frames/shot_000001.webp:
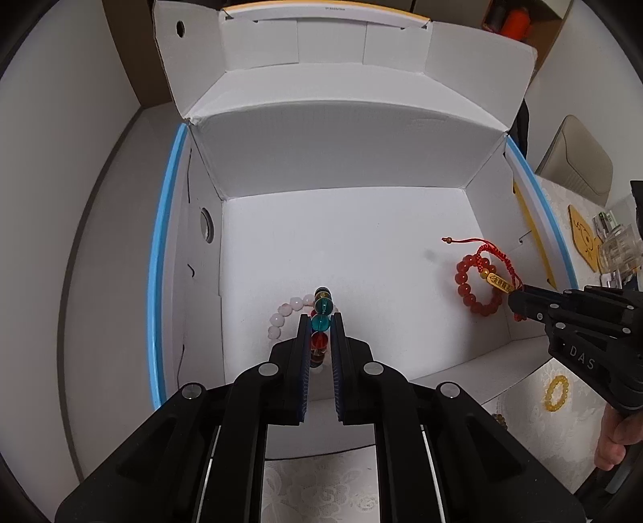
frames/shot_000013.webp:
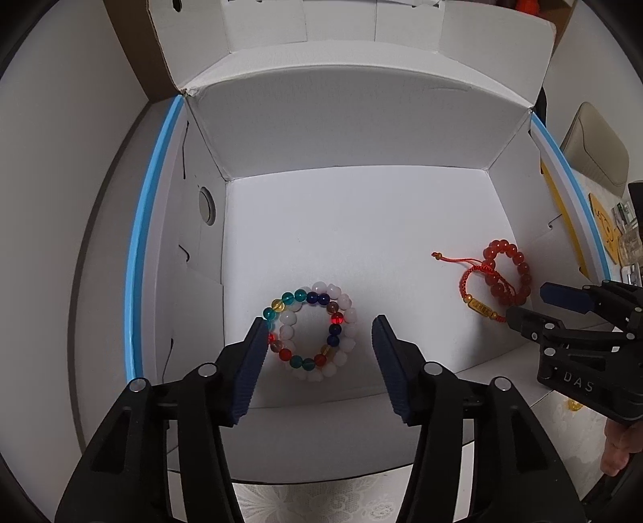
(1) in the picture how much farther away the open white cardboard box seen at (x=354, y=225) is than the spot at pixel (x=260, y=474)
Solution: 15.4 cm.
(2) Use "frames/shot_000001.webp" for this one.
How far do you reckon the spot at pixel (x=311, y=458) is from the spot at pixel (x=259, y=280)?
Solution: 18.4 cm.
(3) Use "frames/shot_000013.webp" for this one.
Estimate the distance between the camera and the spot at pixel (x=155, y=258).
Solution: 10.4 cm.
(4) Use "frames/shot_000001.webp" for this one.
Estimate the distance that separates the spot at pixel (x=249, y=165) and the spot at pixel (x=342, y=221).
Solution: 11.4 cm.
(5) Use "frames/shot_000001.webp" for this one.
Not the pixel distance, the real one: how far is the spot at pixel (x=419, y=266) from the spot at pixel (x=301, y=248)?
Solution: 12.7 cm.
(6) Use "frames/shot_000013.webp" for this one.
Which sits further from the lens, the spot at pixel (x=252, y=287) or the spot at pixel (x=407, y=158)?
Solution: The spot at pixel (x=407, y=158).
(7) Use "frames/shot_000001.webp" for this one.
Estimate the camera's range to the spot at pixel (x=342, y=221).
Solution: 26.4 cm.
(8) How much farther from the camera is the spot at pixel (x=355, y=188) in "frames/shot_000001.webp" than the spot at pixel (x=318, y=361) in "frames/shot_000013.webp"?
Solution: 10.3 cm.
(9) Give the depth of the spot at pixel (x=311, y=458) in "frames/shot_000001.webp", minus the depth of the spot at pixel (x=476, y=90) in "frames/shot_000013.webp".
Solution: 3.9 cm.
